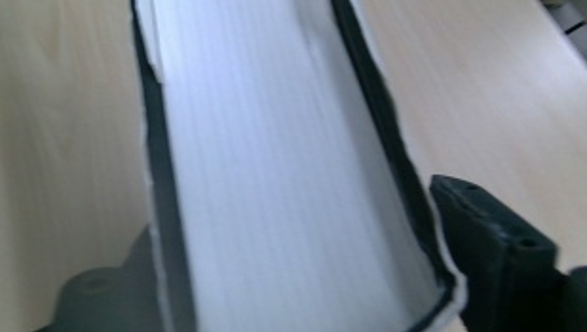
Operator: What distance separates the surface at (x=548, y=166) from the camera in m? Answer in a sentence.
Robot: From where the picture was taken, the surface at (x=548, y=166) is about 0.359 m away.
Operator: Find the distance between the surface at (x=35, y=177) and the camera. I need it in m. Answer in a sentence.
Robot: The camera is separated from the surface at (x=35, y=177) by 0.224 m.
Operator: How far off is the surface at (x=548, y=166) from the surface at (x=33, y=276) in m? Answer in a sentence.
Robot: Measured point to point, the surface at (x=33, y=276) and the surface at (x=548, y=166) are 0.388 m apart.
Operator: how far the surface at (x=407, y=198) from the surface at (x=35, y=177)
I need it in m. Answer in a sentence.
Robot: The Euclidean distance from the surface at (x=407, y=198) to the surface at (x=35, y=177) measures 0.217 m.
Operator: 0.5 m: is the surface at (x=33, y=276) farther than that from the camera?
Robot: No.
